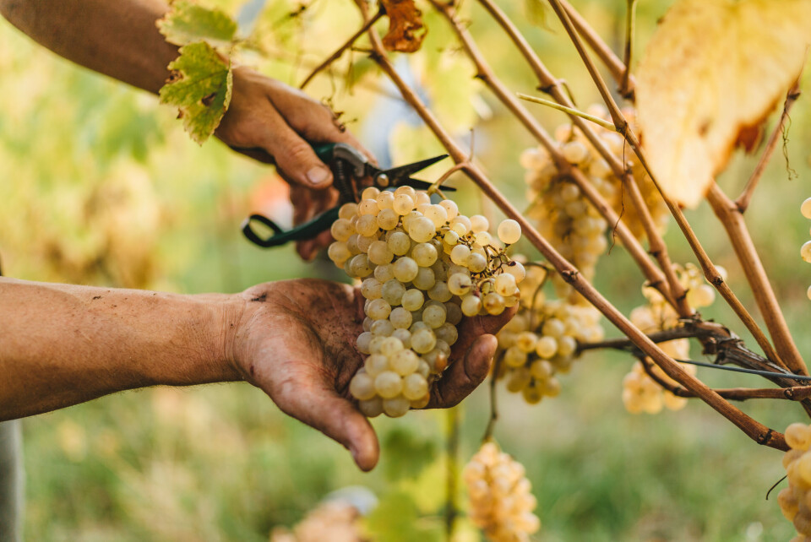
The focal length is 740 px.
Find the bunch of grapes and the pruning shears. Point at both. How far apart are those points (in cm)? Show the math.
Bunch of grapes: pixel (417, 288), depth ~ 46.6 cm
Pruning shears: pixel (346, 186), depth ~ 57.4 cm
Offset in the image plane ~ 9.3 cm
Depth offset = 57.4 - 46.6 = 10.8 cm
Total distance = sqrt(offset in the image plane**2 + depth offset**2) = sqrt(9.3**2 + 10.8**2) = 14.3 cm
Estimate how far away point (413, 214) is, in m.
0.454
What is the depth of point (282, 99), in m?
0.590
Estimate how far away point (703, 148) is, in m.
0.318
